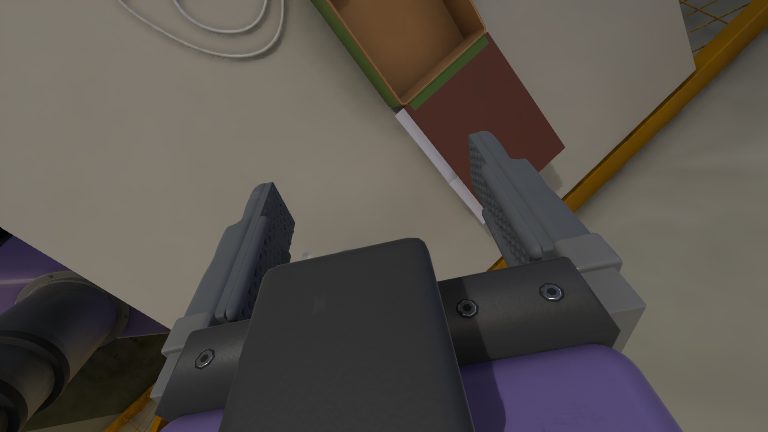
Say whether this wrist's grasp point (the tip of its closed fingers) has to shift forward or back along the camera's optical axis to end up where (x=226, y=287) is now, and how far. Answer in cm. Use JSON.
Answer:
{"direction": "back", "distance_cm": 5.4}

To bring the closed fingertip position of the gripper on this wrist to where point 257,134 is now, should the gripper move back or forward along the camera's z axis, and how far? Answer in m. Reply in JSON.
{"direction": "forward", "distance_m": 0.180}

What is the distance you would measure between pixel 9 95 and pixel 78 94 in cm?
4.9

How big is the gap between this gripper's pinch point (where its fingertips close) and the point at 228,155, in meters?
0.244

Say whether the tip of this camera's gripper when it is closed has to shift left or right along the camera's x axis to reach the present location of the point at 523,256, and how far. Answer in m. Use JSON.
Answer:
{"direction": "right", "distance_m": 0.051}

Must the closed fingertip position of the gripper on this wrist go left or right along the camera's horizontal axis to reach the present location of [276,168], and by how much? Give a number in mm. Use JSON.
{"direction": "left", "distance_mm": 116}

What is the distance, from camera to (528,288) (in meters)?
0.068

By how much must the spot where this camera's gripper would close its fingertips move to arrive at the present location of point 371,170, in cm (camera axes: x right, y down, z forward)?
(-1.1, -3.9, 22.8)

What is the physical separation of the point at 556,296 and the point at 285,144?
333mm

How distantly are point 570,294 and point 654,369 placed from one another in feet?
1.168

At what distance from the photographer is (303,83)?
1.106 feet

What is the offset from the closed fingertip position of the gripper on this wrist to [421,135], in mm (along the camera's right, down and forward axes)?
(45, -70, 183)

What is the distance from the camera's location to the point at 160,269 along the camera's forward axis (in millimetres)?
345

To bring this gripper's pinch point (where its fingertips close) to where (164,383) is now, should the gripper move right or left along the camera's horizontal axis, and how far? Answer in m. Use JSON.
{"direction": "left", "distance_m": 0.053}

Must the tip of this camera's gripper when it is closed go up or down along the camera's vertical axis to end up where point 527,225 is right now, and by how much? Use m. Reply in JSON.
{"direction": "down", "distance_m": 0.020}

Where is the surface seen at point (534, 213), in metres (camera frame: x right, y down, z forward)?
(0.046, -0.001, 0.097)

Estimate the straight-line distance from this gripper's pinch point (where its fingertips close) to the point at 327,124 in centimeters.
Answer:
22.5

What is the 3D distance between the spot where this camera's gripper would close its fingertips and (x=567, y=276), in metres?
0.104

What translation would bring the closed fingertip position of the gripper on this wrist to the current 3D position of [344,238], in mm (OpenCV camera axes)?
(-46, 46, 242)

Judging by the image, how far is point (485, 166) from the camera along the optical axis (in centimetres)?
12.3
